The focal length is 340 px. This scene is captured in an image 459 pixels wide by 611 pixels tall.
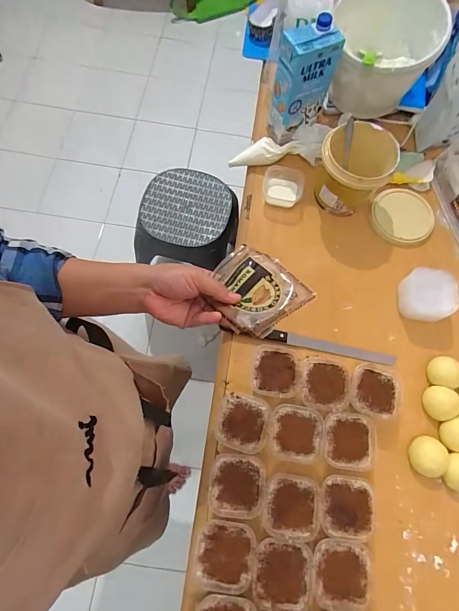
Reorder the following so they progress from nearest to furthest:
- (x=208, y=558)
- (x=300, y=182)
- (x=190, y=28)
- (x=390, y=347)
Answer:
(x=208, y=558), (x=390, y=347), (x=300, y=182), (x=190, y=28)

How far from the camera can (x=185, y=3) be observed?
1850mm

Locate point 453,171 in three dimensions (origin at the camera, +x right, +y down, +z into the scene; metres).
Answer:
(0.453, -0.272, 0.693)

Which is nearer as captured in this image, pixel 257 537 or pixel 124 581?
pixel 257 537

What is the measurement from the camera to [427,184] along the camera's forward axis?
72.0cm

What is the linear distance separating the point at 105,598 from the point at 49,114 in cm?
196.4

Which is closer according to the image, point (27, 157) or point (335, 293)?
point (335, 293)

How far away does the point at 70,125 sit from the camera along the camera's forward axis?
1.664 meters

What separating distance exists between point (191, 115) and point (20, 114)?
81.9cm

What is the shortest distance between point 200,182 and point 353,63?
52.5cm

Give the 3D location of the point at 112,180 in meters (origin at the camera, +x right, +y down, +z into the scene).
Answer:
(-0.552, -0.590, 1.611)

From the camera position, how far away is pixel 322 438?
514mm

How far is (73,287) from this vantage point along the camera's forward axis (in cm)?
38.6

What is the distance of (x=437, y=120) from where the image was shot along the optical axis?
691 mm

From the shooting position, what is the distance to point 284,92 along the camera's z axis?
64.2 centimetres

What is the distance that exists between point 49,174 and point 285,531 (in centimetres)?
179.8

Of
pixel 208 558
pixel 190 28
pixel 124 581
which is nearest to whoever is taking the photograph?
pixel 208 558

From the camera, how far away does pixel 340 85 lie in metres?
0.707

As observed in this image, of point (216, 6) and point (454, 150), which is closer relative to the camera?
point (454, 150)

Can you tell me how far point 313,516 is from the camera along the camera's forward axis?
481mm

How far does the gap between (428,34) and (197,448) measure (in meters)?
1.262

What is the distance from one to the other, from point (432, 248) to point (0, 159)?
188.0 cm

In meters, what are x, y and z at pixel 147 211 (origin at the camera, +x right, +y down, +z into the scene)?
(-0.238, -0.273, 0.998)
